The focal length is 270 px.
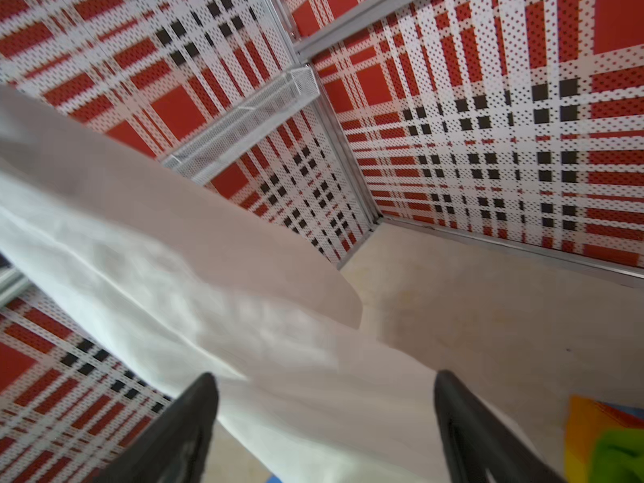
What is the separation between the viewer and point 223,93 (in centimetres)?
55.4

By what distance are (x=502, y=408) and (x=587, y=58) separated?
1.402 feet

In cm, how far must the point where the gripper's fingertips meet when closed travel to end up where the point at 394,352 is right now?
7.1

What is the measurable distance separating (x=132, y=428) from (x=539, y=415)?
0.754 metres

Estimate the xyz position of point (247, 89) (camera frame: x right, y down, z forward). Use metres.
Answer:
(-0.159, -0.306, 0.577)

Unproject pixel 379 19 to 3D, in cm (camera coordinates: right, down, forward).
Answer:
(9.6, -34.4, 43.7)

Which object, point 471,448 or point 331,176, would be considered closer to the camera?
point 471,448

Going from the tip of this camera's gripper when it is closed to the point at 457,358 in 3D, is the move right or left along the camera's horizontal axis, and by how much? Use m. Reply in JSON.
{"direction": "right", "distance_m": 0.222}

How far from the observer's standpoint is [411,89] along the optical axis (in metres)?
0.487

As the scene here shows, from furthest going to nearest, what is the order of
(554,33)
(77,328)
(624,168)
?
1. (77,328)
2. (624,168)
3. (554,33)

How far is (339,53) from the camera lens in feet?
1.773

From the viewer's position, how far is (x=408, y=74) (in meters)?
0.470

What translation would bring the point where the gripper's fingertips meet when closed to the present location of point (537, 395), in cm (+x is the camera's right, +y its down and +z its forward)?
(28.9, 14.6, 26.6)

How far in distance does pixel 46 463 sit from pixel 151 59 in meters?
0.723

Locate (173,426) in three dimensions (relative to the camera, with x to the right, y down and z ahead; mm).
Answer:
(-41, 48, 77)

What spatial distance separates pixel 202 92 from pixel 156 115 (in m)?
0.095

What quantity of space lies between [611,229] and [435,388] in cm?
53.9

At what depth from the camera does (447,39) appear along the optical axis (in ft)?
1.282

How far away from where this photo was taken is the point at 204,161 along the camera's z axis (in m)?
0.467

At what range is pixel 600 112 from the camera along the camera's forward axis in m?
0.330

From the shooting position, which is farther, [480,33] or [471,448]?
[480,33]

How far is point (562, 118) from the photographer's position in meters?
0.362

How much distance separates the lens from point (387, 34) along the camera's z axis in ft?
1.461

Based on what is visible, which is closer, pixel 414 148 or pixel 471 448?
pixel 471 448

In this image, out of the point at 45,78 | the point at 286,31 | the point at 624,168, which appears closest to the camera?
the point at 624,168

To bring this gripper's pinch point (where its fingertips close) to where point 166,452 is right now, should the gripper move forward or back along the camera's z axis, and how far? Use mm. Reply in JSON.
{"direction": "back", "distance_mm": 21}

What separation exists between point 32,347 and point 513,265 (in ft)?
2.826
